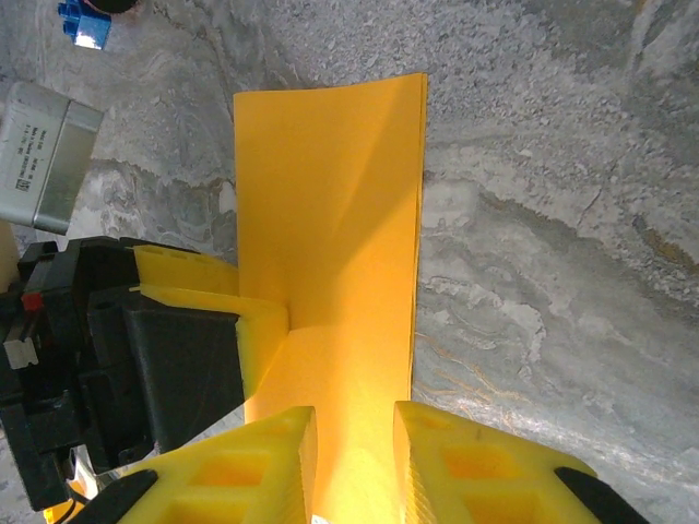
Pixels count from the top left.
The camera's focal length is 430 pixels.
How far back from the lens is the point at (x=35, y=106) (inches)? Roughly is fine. About 5 in
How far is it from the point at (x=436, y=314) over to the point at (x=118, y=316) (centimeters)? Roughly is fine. About 11 cm
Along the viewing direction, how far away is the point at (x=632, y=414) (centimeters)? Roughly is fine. About 11 cm
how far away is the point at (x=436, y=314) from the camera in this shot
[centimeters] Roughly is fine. About 15 cm
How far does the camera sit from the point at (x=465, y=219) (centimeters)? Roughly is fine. About 14 cm
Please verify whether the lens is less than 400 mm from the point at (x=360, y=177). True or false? True
